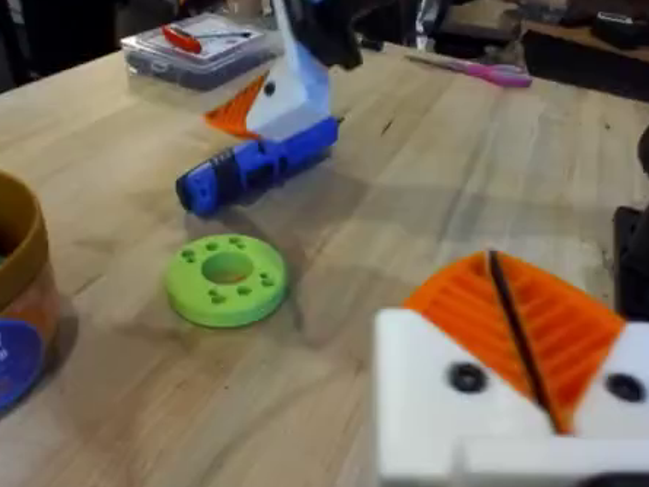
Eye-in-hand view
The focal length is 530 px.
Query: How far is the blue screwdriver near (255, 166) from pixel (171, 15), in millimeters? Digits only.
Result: 2131
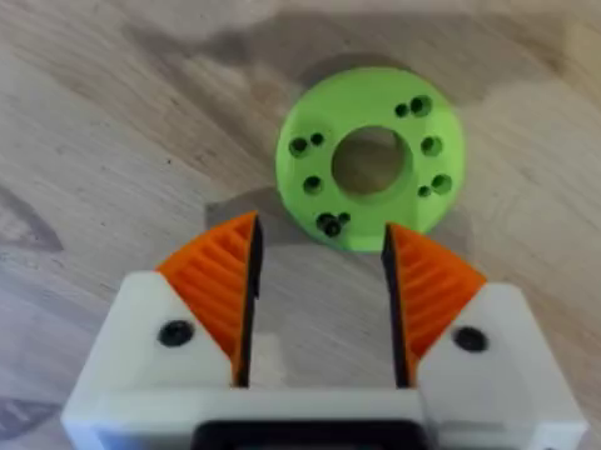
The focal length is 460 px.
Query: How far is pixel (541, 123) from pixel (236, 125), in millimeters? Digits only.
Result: 155
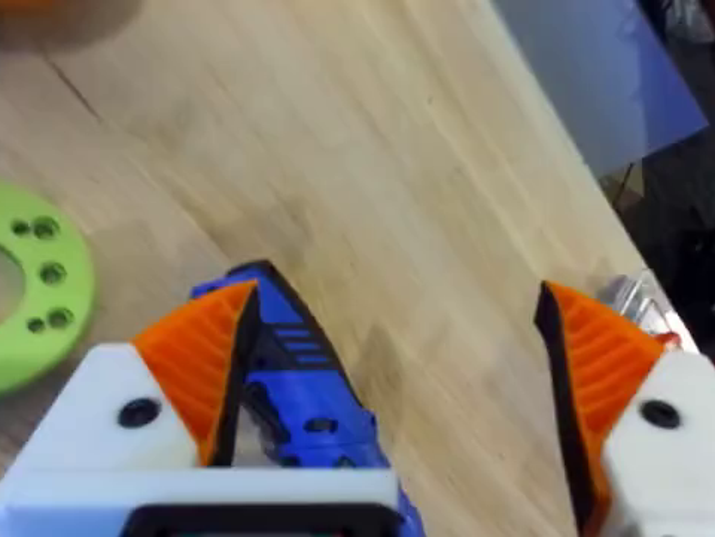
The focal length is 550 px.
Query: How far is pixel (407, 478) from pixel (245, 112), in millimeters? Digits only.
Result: 242
